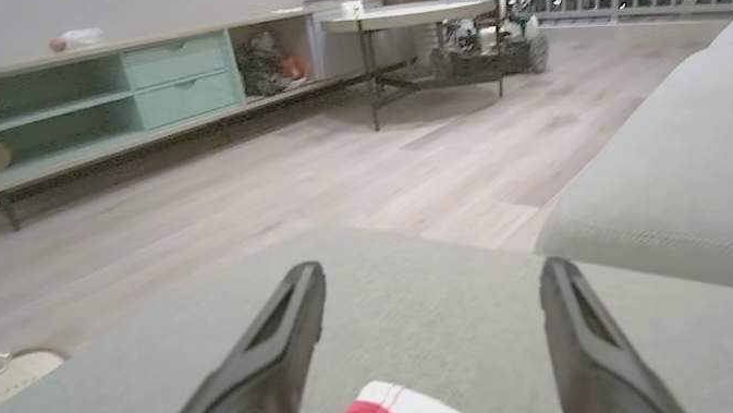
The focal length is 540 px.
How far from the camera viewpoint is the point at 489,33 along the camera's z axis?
3.02 m

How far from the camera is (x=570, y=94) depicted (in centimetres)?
249.3

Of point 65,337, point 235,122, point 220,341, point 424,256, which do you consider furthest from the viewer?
point 235,122

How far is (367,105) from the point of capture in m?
2.84

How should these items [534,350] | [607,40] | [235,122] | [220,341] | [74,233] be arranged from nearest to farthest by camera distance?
[534,350] < [220,341] < [74,233] < [235,122] < [607,40]

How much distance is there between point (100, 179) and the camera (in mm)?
2325

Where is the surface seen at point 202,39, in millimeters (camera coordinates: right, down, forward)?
(-661, -676, 2293)

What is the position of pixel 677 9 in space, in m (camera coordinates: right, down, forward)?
(2.116, -1.347, 3.486)

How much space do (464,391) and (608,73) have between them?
2886 mm

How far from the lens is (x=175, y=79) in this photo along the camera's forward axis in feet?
7.32

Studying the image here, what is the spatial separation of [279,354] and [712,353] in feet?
1.05

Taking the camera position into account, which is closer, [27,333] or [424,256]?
[424,256]

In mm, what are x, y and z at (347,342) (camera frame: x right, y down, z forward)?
(-13, 98, 383)

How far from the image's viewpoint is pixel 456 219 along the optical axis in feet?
4.65

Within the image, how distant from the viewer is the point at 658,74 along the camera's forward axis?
2625 millimetres

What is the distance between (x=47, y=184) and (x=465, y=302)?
2.32 m

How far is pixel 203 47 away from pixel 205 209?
844 mm

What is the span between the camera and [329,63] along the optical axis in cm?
279.4

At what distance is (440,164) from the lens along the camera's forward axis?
6.109 ft

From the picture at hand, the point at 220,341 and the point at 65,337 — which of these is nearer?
the point at 220,341

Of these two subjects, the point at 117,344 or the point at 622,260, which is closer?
the point at 117,344

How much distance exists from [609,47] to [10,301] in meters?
3.53

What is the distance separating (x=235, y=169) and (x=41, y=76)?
718 mm
